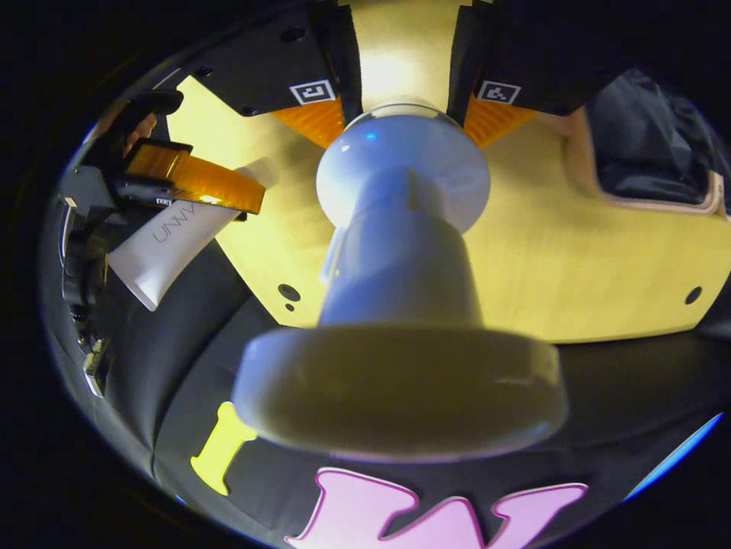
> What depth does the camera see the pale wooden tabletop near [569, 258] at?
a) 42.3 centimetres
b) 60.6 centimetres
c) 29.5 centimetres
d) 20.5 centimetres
d) 20.5 centimetres
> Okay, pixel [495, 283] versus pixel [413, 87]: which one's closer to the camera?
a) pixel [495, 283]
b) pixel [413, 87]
b) pixel [413, 87]
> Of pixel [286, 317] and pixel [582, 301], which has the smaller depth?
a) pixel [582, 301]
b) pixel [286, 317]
a) pixel [582, 301]
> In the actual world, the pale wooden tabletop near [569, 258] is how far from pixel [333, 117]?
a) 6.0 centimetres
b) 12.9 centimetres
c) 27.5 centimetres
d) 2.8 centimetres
c) 27.5 centimetres
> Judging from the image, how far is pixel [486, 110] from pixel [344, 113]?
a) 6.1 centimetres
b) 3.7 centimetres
a) 6.1 centimetres
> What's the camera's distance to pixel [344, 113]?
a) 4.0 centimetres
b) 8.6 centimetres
b) 8.6 centimetres
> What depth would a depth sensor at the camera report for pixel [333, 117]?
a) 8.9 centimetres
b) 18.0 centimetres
a) 8.9 centimetres
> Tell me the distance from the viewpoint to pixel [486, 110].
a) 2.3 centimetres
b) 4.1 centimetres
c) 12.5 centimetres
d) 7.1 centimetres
d) 7.1 centimetres
